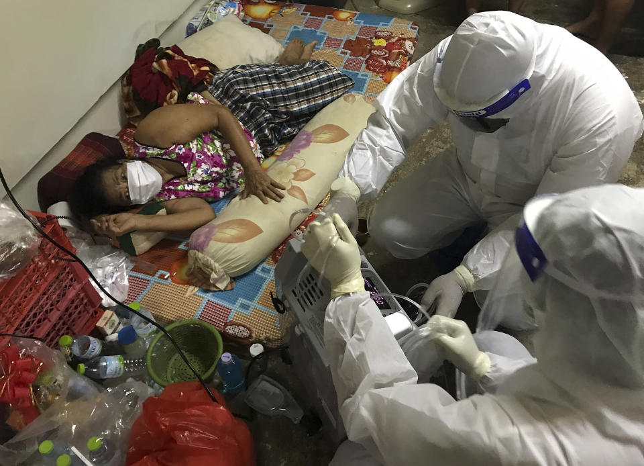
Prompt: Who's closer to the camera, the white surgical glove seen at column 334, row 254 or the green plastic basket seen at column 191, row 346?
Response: the white surgical glove

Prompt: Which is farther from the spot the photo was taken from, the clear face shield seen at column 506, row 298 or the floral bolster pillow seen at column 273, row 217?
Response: the floral bolster pillow

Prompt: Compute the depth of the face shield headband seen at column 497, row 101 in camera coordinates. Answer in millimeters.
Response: 1235 millimeters

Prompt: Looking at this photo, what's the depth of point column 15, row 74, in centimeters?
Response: 171.9 centimeters

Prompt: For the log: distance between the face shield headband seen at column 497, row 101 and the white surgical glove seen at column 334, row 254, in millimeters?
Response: 514 millimeters

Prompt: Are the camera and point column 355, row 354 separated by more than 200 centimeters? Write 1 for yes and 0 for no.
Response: 0

